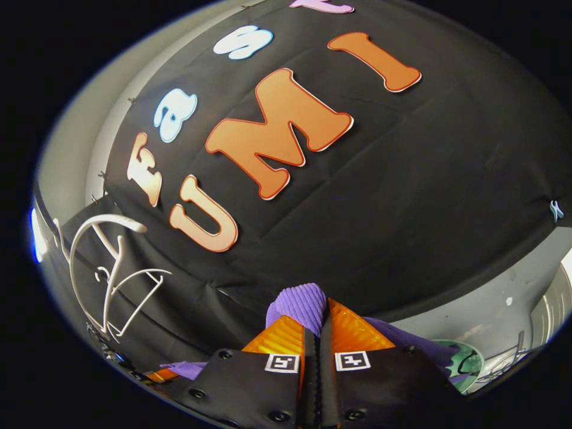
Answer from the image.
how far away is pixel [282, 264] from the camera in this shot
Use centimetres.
71.9
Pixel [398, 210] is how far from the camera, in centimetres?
51.1
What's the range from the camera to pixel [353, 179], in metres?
0.510
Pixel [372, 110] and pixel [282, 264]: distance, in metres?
0.674
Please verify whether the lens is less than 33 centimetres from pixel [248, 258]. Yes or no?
no
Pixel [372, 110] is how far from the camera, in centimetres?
40.6
